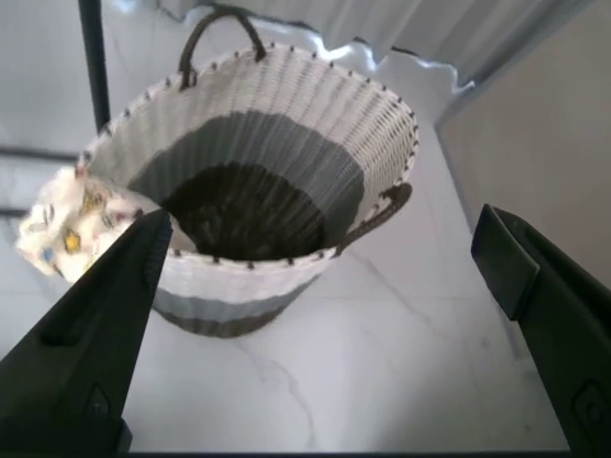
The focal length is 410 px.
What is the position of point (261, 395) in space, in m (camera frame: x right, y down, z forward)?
(-0.090, 0.340, 0.839)

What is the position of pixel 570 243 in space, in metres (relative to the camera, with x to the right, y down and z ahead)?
(0.647, 0.036, 1.018)

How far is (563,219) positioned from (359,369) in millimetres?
627

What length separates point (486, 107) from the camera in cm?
124.6

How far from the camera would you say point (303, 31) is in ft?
4.495

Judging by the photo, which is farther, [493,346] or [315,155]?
[493,346]

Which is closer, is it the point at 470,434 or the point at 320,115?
the point at 320,115

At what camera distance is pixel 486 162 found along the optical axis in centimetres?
123.3

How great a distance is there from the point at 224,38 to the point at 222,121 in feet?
2.125

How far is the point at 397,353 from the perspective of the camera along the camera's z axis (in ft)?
3.261

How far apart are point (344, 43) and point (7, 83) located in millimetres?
984

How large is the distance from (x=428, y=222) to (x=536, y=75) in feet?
1.578

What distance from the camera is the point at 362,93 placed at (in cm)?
70.6

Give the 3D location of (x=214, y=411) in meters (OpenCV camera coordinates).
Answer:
(-0.177, 0.355, 0.795)

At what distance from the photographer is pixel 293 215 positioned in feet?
3.036

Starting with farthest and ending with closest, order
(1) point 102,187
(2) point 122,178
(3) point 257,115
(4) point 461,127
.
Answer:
1. (4) point 461,127
2. (3) point 257,115
3. (2) point 122,178
4. (1) point 102,187

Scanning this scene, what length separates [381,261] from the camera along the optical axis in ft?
3.569

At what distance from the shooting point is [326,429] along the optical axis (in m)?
0.858

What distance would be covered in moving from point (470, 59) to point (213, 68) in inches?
49.91

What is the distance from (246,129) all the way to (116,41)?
0.600 metres

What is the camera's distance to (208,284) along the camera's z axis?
49.6 cm

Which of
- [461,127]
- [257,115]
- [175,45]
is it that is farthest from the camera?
[461,127]

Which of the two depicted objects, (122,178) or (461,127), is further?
(461,127)
